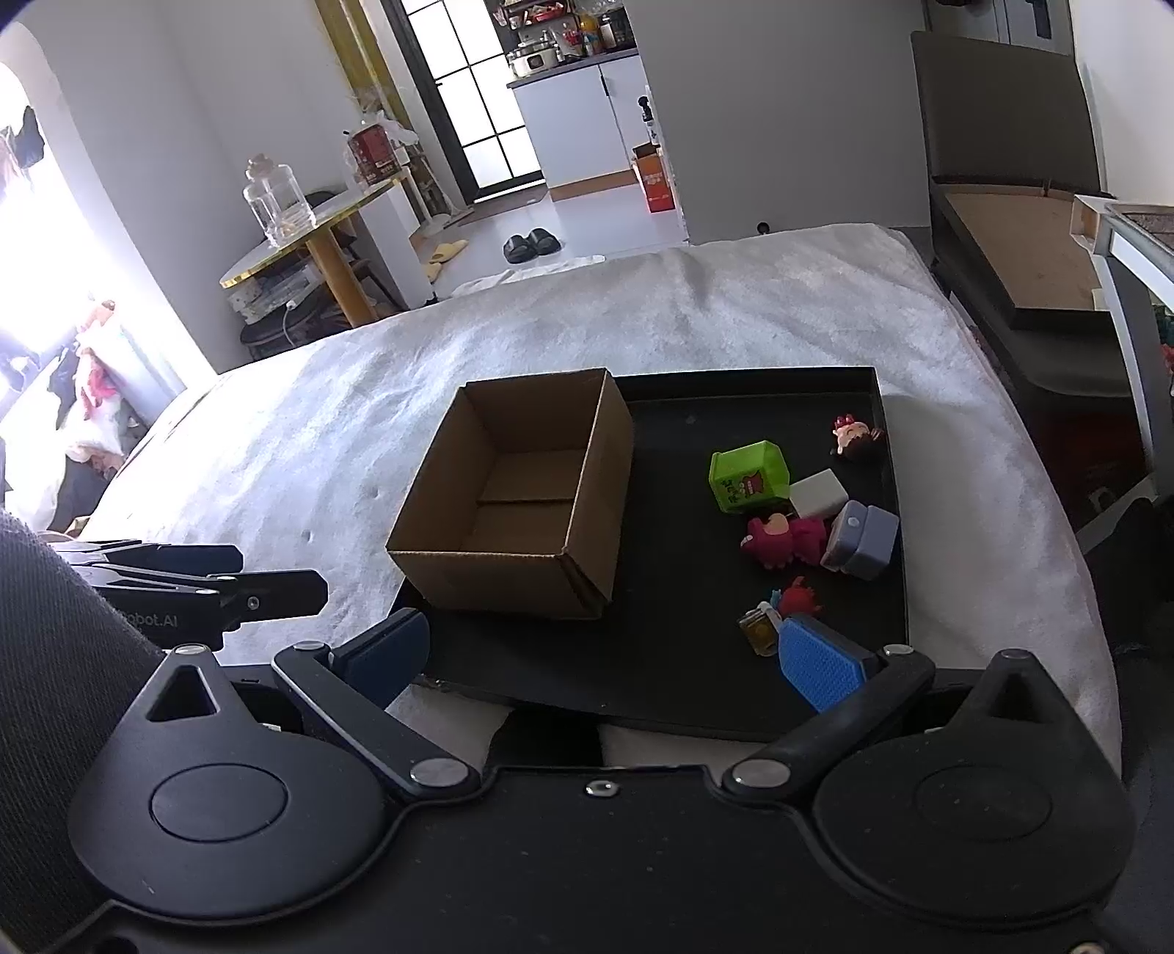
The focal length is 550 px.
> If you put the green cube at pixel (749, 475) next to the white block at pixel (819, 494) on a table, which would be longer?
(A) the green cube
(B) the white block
A
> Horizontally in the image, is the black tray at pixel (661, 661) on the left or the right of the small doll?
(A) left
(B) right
A
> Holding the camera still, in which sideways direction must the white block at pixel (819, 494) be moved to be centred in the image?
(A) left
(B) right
A
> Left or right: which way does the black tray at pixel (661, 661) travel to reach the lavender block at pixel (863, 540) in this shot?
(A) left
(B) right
B
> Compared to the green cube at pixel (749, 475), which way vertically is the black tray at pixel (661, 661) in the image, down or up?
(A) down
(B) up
A
